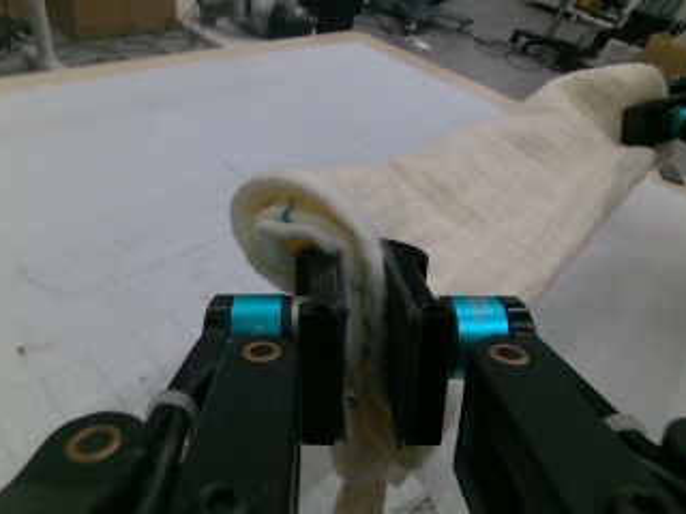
Going straight from the spot at pixel [479, 363] to the cloth @ [487, 193] covers 12.3 cm.
The spot at pixel [307, 373] and the spot at pixel [371, 33] are 314.5 cm apart.
A string stretched from the spot at pixel [539, 378] to the spot at pixel [286, 33] would measure 245.1 cm.
Seen from the camera, the spot at pixel [307, 373] lies at a depth of 8.0 cm.
The estimated depth of the cloth @ [487, 193] from the camera is 18.1 cm.
By my estimate, the spot at pixel [532, 213] is 18.1 cm from the camera.
